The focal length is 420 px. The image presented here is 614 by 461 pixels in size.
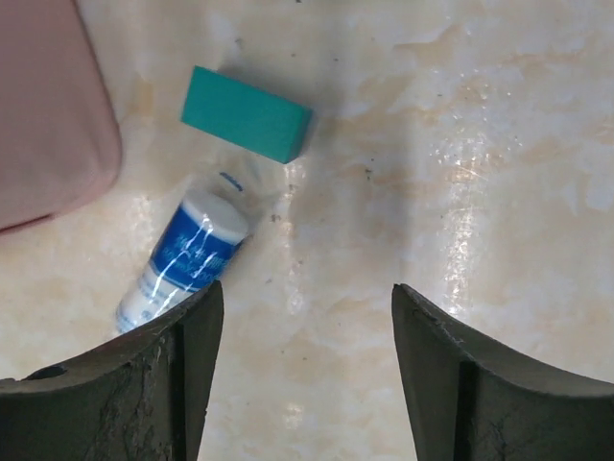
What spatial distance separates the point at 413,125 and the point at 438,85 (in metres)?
0.020

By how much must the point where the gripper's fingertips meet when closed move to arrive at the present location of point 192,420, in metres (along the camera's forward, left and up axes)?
(-0.040, 0.030, -0.028)

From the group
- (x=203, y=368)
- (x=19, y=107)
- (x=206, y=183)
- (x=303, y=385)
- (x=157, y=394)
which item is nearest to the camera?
(x=157, y=394)

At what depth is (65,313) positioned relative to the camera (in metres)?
0.250

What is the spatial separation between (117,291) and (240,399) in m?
0.095

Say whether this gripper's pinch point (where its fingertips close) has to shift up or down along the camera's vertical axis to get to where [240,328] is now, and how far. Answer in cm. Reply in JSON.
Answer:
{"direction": "down", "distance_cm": 3.3}

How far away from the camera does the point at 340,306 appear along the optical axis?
8.59 inches

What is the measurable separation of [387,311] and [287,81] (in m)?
0.124

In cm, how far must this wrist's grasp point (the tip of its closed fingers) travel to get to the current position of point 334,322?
7.9

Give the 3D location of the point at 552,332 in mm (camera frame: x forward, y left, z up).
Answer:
(203, -123, -51)

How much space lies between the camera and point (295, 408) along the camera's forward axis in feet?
0.789

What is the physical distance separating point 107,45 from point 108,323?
0.152 m

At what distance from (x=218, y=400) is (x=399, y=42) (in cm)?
21.7

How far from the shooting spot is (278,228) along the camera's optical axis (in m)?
0.212

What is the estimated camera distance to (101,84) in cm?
20.6

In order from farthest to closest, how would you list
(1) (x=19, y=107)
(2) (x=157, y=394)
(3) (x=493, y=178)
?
(3) (x=493, y=178) > (1) (x=19, y=107) > (2) (x=157, y=394)

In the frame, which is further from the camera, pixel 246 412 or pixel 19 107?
pixel 246 412

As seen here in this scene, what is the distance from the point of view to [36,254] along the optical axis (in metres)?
0.241

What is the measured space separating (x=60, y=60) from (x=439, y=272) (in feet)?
0.652

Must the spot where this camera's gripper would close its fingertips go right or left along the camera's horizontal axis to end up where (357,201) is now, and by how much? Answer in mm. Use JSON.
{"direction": "right", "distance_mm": 25}

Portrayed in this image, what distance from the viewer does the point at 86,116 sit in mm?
194

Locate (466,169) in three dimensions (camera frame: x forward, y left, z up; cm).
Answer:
(18.9, -7.4, 2.8)

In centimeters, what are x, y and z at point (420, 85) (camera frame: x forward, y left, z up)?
(18.3, -5.1, 6.4)

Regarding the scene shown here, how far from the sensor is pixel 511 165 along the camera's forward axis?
0.185 meters

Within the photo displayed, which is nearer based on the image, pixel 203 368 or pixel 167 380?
pixel 167 380

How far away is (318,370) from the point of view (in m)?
0.231
